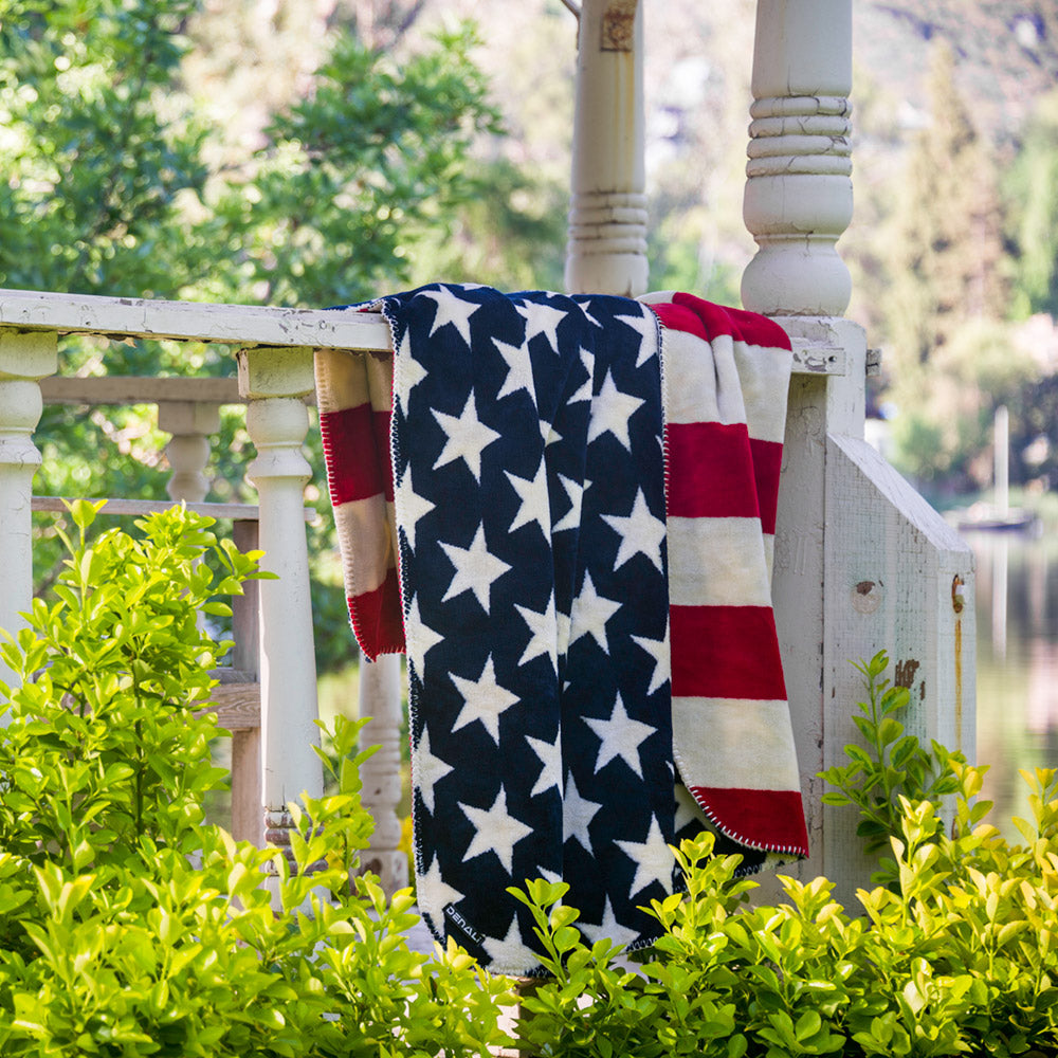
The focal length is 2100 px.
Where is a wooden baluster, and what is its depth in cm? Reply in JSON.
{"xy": [286, 593], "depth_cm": 282.0}
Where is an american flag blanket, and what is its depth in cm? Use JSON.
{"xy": [570, 590], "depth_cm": 290.8}
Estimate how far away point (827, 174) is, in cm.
330.3
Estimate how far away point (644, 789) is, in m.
2.93
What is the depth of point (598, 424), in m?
2.96
